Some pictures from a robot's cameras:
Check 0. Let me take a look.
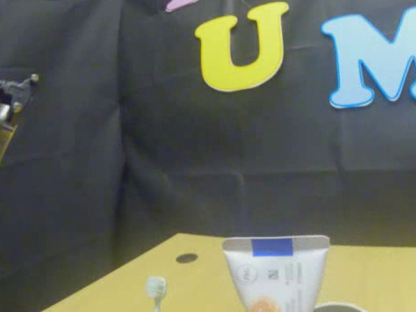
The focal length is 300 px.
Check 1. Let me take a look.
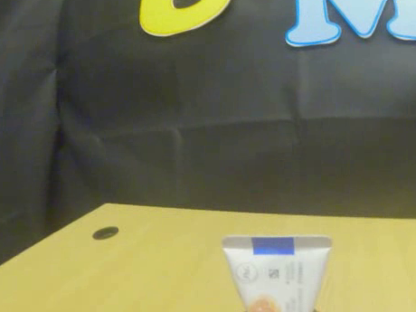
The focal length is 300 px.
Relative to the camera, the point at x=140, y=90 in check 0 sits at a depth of 1.096 m.
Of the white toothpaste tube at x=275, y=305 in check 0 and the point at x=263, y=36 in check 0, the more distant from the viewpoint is the point at x=263, y=36 in check 0.
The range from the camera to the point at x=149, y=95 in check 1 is 0.742 m.
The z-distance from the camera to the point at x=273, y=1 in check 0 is 0.752 m.
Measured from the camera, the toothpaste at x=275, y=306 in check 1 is 0.110 m away.
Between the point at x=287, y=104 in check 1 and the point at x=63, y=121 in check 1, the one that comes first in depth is the point at x=287, y=104 in check 1.
